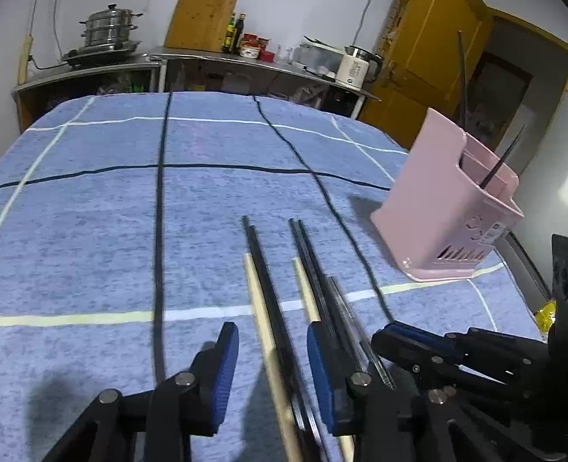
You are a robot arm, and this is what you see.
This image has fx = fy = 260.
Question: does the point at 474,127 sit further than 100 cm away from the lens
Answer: yes

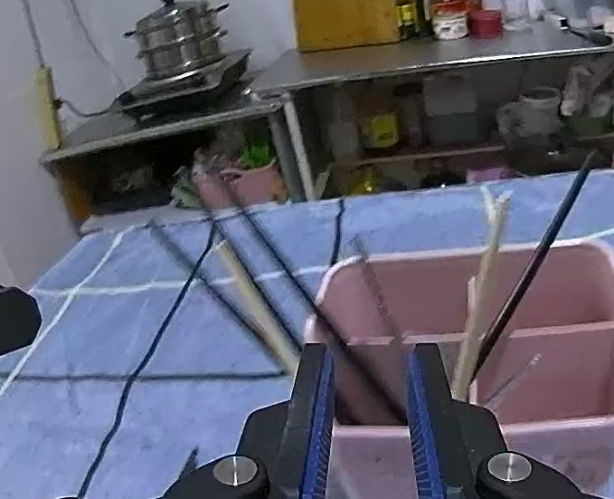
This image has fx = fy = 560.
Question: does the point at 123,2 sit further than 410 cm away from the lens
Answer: no

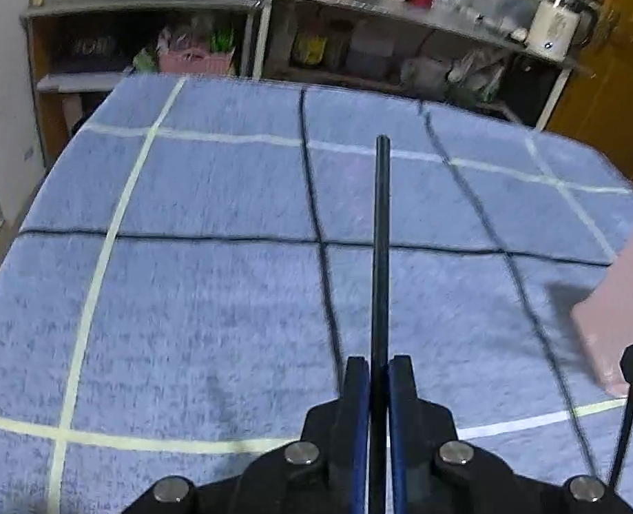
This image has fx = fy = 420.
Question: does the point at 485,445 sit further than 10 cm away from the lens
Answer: yes

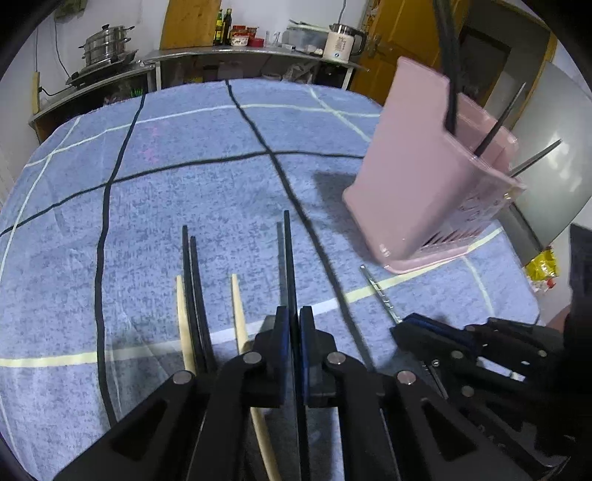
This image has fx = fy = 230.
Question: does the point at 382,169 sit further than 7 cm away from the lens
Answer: yes

